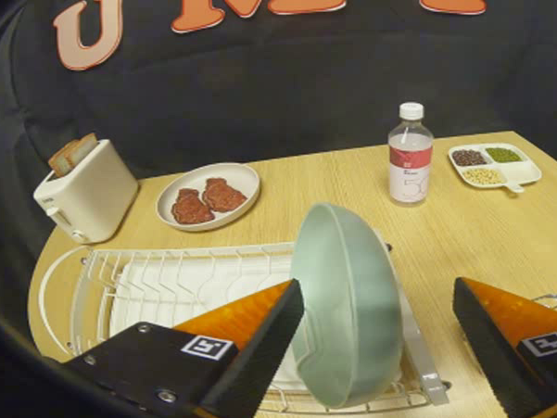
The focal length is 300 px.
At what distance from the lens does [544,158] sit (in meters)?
0.413

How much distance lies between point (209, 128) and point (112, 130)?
0.286 metres

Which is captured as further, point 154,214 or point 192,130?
point 192,130

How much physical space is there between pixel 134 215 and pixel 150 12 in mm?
460

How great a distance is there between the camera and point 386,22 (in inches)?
17.10

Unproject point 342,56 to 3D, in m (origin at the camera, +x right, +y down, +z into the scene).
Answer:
(0.104, -0.332, 0.500)

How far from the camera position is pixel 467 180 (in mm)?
408

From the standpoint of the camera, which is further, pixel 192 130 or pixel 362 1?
pixel 192 130

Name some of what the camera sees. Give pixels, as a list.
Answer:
- white toaster [86, 194]
- white wire dish rack [175, 282]
- water bottle [410, 155]

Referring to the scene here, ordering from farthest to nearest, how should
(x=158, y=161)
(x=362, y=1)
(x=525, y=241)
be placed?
(x=158, y=161) → (x=362, y=1) → (x=525, y=241)

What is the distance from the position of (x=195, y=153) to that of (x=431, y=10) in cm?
62.1

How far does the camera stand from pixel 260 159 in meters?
0.692

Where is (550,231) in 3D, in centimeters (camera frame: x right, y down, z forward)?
(37.5, 4.9, 30.2)

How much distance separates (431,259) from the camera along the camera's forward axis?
0.337m

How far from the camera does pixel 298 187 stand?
1.694 ft

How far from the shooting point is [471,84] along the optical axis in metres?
0.494

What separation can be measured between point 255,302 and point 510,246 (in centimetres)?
35.9

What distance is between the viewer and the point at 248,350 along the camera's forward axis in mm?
89
